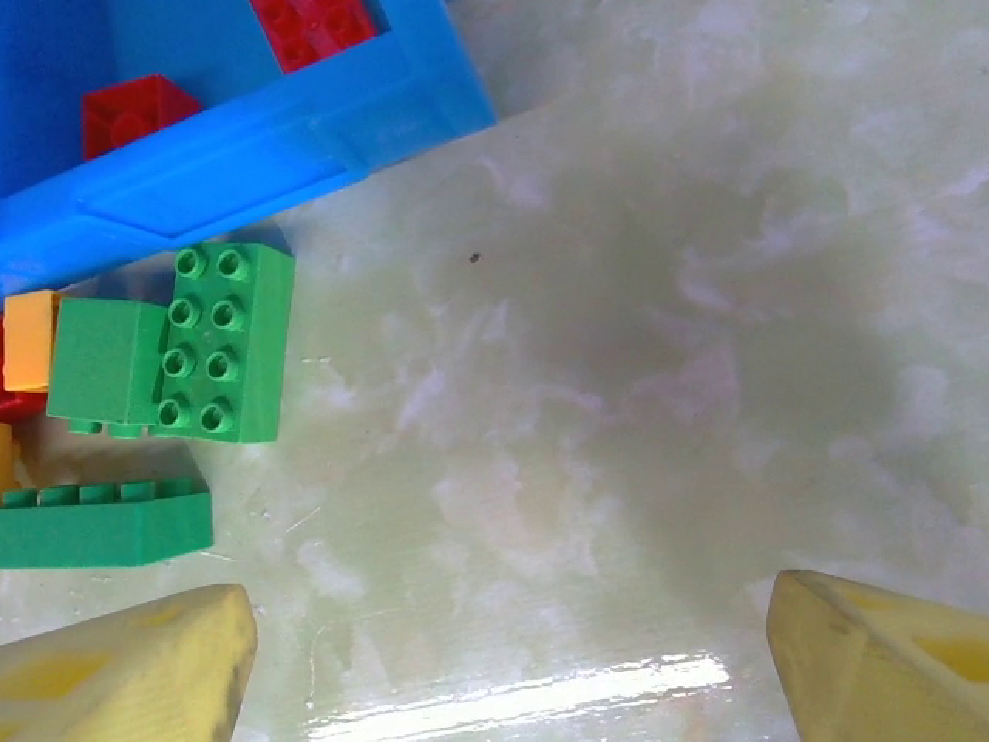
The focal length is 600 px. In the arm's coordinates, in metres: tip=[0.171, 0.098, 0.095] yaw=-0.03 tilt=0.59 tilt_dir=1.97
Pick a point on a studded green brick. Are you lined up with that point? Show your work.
Studded green brick: at (224, 343)
Where the gripper would land: (588, 522)
Offset right in the image ≈ -0.109 m
Offset up in the image ≈ 0.056 m
Image right, in the arm's axes = (cos(yaw), sin(yaw)) = (cos(-0.03), sin(-0.03)) = (1.000, -0.030)
Image up, in the arm's axes = (-sin(yaw), cos(yaw)) = (0.030, 1.000)
Move = offset right × image right + offset up × image up = -0.109 × (1.000, -0.030) + 0.056 × (0.030, 1.000) = (-0.107, 0.059) m
Target = tip + move = (0.171, 0.098) + (-0.107, 0.059) = (0.064, 0.157) m
Distance to move = √((-0.107)² + 0.059²) = 0.122 m
Lined up (within 0.02 m)? 0.122 ≥ 0.02, so no
